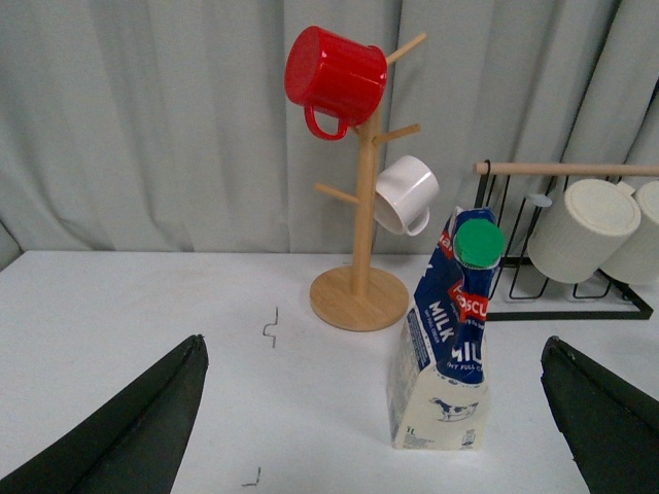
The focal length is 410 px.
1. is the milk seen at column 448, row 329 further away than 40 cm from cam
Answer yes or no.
No
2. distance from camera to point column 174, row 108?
47.2 cm
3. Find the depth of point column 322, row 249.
62.0 cm
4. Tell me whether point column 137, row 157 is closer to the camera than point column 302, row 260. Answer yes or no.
Yes
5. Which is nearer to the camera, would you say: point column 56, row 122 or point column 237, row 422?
Point column 237, row 422
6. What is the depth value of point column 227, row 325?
48.8 cm
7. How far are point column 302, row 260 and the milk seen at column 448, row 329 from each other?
35.0 cm
